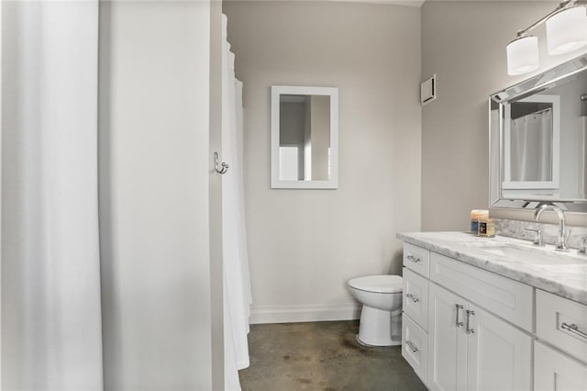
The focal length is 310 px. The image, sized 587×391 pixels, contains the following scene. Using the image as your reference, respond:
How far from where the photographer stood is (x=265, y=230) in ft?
8.64

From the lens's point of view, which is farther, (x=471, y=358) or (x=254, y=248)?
(x=254, y=248)

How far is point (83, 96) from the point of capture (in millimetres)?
501

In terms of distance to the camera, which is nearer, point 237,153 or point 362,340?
point 237,153

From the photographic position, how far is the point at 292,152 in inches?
104

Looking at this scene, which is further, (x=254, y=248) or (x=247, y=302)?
(x=254, y=248)

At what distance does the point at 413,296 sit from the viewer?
5.82 feet

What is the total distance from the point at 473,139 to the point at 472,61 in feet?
1.66

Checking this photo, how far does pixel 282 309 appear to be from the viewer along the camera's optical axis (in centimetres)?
265

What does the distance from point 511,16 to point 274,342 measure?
251 centimetres

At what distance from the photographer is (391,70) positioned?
8.90 feet

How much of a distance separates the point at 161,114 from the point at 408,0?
9.29 ft

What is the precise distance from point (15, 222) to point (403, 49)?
2.95 m

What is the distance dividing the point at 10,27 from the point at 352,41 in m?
2.63

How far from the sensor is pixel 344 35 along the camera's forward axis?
267cm

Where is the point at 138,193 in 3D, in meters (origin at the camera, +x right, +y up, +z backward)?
(-0.28, 0.00, -0.57)

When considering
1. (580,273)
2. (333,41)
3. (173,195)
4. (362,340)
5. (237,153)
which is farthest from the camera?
(333,41)

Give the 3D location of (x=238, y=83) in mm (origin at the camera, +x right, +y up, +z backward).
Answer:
(-383, 789, -2199)

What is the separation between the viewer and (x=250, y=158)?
2.62 metres

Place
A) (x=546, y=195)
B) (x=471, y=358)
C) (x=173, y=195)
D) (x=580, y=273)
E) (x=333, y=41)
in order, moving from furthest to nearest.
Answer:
(x=333, y=41), (x=546, y=195), (x=471, y=358), (x=580, y=273), (x=173, y=195)

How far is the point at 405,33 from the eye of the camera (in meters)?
2.72

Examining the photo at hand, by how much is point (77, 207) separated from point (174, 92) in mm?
254

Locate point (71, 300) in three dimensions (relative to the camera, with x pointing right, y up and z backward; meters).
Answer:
(-0.34, -0.16, -0.48)
